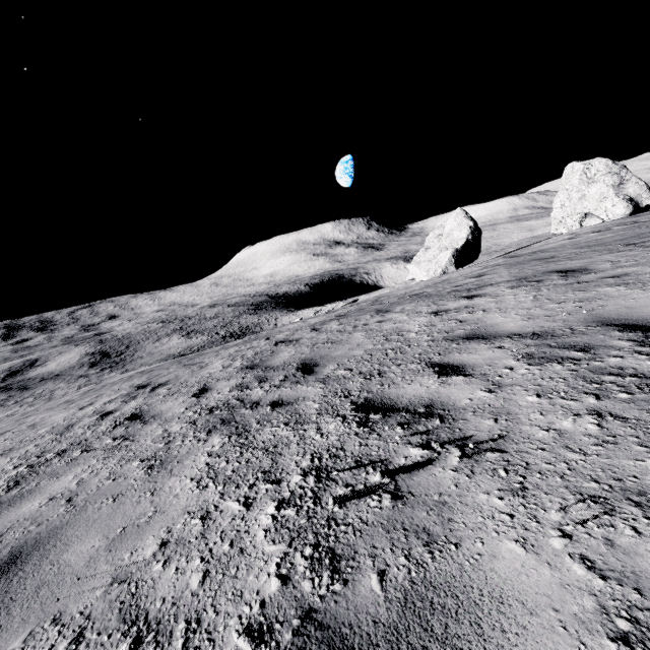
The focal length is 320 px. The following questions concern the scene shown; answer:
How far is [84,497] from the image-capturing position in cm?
294

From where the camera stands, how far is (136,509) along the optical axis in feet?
8.27

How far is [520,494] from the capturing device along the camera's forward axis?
5.47 ft

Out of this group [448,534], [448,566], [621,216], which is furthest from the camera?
[621,216]

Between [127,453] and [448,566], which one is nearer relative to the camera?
[448,566]

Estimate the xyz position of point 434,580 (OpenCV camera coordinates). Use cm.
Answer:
(46, 107, 136)

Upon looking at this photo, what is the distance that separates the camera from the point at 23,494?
132 inches

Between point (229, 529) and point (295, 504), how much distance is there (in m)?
0.42

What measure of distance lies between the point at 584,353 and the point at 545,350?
340mm

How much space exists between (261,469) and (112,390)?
8.75 metres

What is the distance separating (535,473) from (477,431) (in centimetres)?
54

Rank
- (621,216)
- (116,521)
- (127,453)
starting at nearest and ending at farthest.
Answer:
(116,521) → (127,453) → (621,216)

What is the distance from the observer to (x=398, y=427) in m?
2.66

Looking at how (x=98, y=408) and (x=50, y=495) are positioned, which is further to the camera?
(x=98, y=408)

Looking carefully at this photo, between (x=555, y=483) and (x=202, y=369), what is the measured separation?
7.92 metres

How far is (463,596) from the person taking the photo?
1.26 m

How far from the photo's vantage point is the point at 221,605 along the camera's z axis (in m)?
1.51

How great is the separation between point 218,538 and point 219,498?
432 mm

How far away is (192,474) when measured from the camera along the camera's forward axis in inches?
111

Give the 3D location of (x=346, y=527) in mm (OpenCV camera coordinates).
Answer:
(119, 1100, 1765)

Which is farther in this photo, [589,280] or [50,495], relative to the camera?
[589,280]

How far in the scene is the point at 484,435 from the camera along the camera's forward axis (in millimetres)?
2234

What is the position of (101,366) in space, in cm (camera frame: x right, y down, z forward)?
(-4432, 814, 6431)
